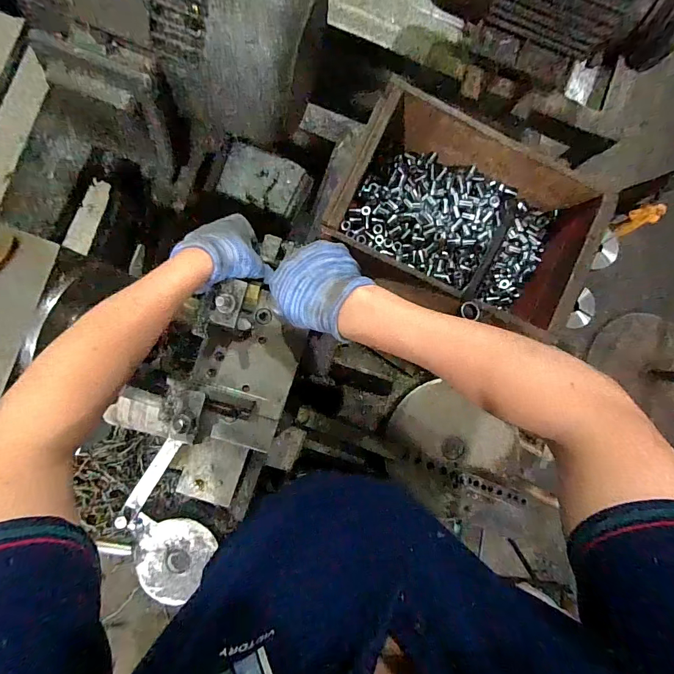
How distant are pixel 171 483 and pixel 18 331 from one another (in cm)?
24.9

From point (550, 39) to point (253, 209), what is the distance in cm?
66.1

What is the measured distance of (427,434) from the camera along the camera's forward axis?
0.53m

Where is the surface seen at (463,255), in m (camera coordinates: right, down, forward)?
(0.198, -0.128, 0.612)

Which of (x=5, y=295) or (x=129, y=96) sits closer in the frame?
(x=5, y=295)

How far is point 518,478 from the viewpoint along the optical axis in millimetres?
529

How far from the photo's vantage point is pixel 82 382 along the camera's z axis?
272mm

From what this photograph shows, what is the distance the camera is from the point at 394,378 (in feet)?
1.83

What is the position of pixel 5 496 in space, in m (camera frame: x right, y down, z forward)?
(-0.186, 0.090, 0.219)

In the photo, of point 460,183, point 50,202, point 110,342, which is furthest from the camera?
point 460,183

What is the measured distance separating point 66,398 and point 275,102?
0.36 meters

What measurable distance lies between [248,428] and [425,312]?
0.811 ft

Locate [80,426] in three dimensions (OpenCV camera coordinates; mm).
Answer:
(-173, 60, 264)

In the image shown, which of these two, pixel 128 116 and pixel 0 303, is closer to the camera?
pixel 0 303

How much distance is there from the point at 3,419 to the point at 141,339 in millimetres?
103

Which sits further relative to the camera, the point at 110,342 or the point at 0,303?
the point at 0,303

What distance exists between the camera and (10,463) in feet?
0.75

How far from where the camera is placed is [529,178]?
23.23 inches

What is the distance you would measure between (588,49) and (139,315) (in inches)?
27.44

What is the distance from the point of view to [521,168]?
585mm

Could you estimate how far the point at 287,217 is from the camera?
938 millimetres

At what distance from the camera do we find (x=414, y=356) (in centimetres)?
33.3

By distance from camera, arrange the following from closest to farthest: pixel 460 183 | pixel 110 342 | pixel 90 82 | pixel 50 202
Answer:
1. pixel 110 342
2. pixel 90 82
3. pixel 50 202
4. pixel 460 183
